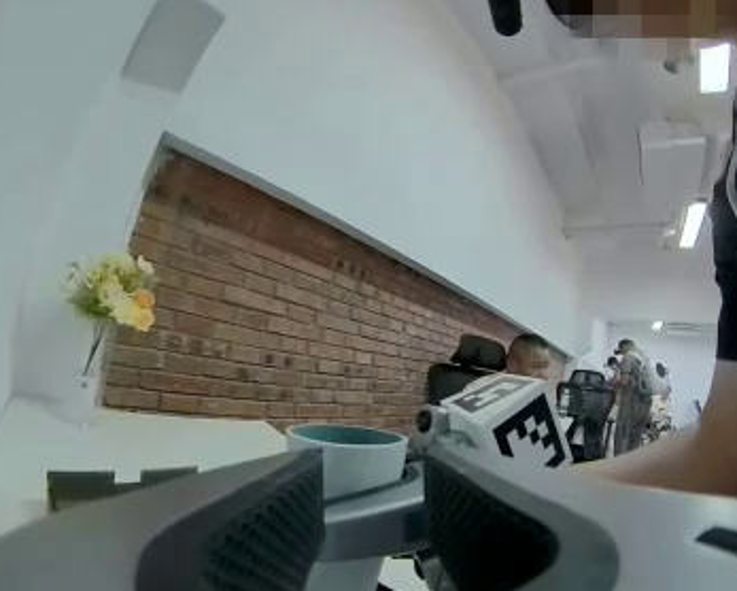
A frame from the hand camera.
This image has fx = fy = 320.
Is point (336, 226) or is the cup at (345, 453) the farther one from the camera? point (336, 226)
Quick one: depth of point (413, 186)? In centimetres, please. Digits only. 130.8
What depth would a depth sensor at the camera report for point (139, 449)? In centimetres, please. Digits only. 45.3
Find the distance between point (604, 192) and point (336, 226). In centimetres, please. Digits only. 328.5
